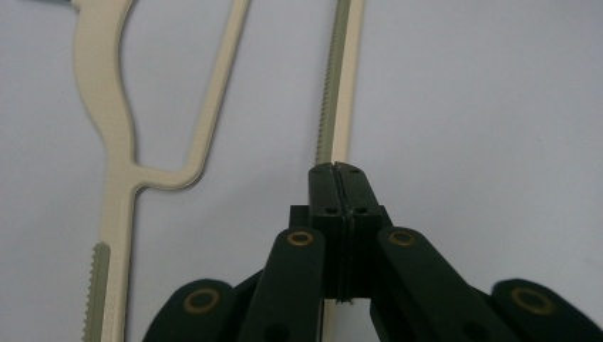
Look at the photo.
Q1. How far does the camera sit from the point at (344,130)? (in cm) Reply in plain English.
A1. Seen from the camera, the point at (344,130) lies at a depth of 11.2 centimetres.

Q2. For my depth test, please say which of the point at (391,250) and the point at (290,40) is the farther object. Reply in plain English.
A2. In terms of distance to the camera, between the point at (391,250) and the point at (290,40) the larger belongs to the point at (290,40).

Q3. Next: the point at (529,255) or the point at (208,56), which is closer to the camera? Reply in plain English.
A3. Between the point at (529,255) and the point at (208,56), the lens is nearest to the point at (529,255).

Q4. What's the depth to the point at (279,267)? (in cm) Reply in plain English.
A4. The point at (279,267) has a depth from the camera of 6.2 centimetres.

